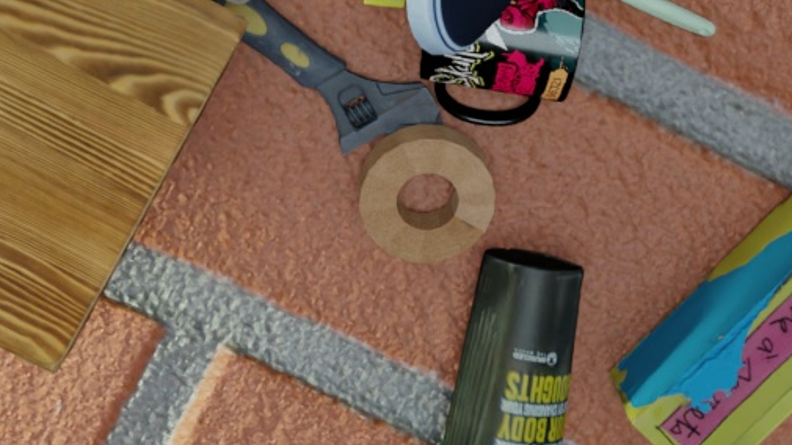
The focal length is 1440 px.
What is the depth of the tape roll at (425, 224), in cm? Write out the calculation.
Opposite edges: (426, 124), (426, 263)
Physical size ≈ 9.6 cm
Apparent size = 263 - 124 = 139 px
Depth = focal length * physical size / apparent size = 1440 * 9.6 / 139 = 99.5 cm
